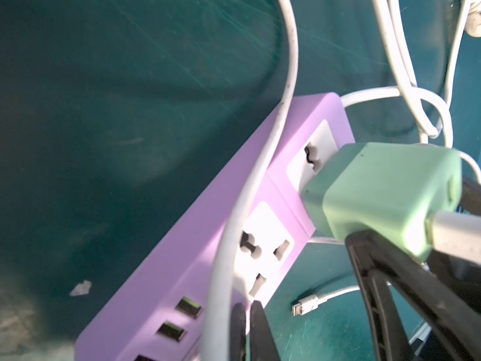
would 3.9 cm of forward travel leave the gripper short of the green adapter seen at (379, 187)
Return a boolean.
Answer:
false
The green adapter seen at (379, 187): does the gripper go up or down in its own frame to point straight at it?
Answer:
up
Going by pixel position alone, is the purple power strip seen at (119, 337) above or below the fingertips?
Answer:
below
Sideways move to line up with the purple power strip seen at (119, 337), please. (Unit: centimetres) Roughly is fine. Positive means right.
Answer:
-5
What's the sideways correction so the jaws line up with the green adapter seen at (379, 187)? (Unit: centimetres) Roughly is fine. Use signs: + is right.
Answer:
5
